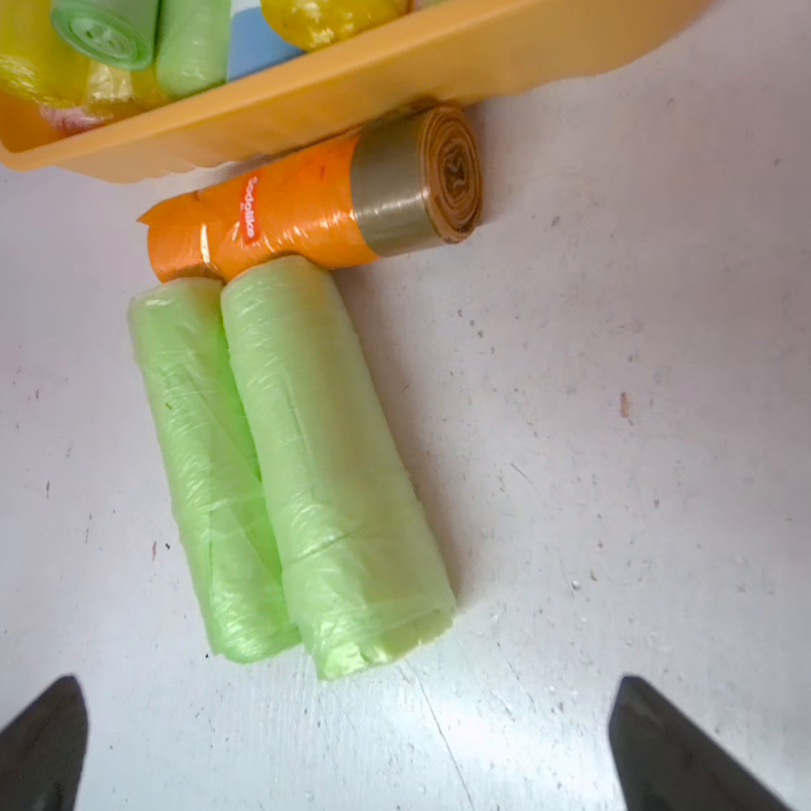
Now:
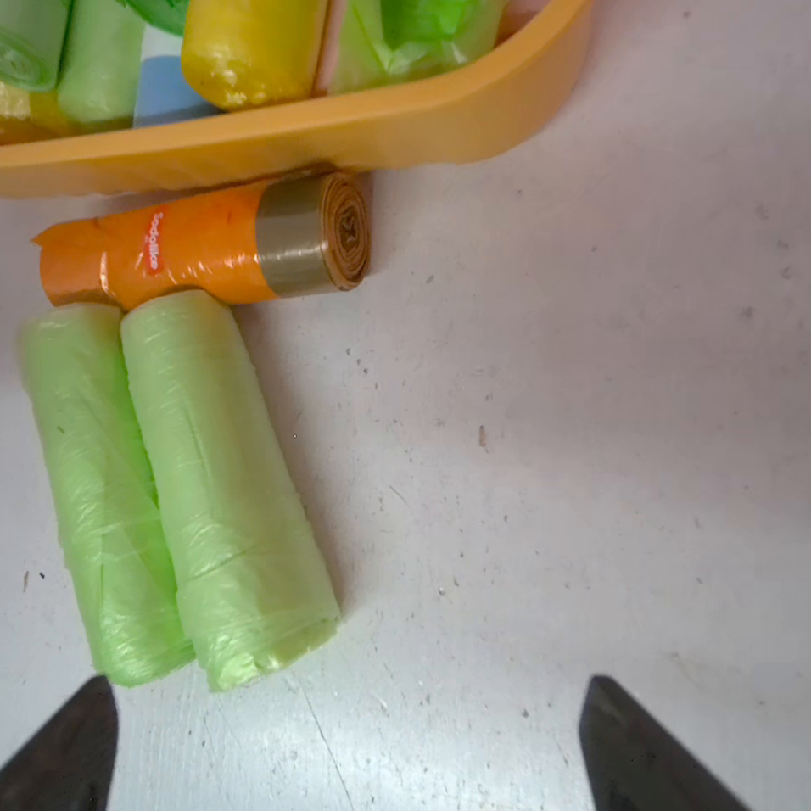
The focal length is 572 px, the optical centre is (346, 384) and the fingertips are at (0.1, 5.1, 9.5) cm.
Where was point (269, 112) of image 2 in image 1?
[353, 42]
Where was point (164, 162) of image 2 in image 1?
[254, 121]
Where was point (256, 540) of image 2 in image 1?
[360, 522]
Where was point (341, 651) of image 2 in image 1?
[459, 644]
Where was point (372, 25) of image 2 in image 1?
out of view
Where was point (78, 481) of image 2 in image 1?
[186, 457]
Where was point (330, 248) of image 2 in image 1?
[433, 196]
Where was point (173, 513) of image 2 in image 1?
[275, 492]
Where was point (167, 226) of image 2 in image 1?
[261, 191]
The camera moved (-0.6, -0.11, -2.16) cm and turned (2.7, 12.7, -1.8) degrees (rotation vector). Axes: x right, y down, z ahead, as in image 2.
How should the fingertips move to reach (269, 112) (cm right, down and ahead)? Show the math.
In image 1: (353, 42)
Lens distortion: small
With the camera's turn undone = (353, 42) rotated by (-2.7, -12.7, 1.8) degrees = (236, 70)
Disparity in y = 70 − 112 = -42 px
Pixels from centre = 70 − 384 = -314 px
Depth = (focal length × move down − pixels from centre × move ahead) ÷ disparity = (572 × (-0.11) − (-314) × (-2.16)) ÷ (-42) = (-62.92 − 678.24) ÷ (-42) = -741.16 ÷ (-42) = 17.6 cm
Right of the camera ≈ -2.4 cm
Down from the camera ≈ -7.8 cm
Offset = (right, down, depth) − fingertips = (-2.4, -7.8, 17.6) − (0.1, 5.1, 9.5) = (-2.5, -12.9, 8.1) cm
Would closing now pinch that exact spot? no
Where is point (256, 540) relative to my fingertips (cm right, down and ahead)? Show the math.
In image 1: (360, 522)
Lens distortion: small
With the camera's turn undone = (360, 522) rotated by (-2.7, -12.7, 1.8) degrees = (226, 552)
Disparity in x = 226 − 256 = -30 px
Pixels from centre = 226 − 346 = -120 px
Depth = (focal length × move right − pixels from centre × move ahead) ÷ disparity = (572 × (-0.6) − (-120) × (-2.16)) ÷ (-30) = (-343.2 − 259.2) ÷ (-30) = -602.4 ÷ (-30) = 20.1 cm
Right of the camera ≈ -3.2 cm
Down from the camera ≈ 5.1 cm
Offset = (right, down, depth) − fingertips = (-3.2, 5.1, 20.1) − (0.1, 5.1, 9.5) = (-3.3, 0.0, 10.6) cm
Would closing now pinch that exact spot? no
